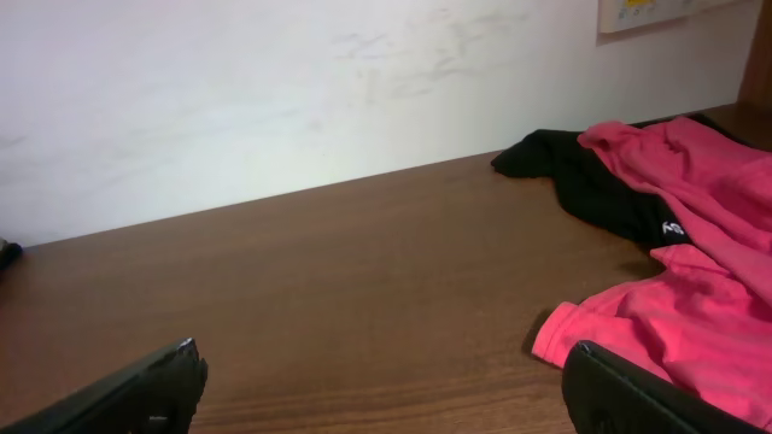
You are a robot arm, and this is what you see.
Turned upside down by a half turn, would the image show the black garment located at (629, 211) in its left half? yes
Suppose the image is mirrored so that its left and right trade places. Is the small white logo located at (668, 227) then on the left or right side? left
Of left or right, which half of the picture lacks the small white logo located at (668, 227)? left
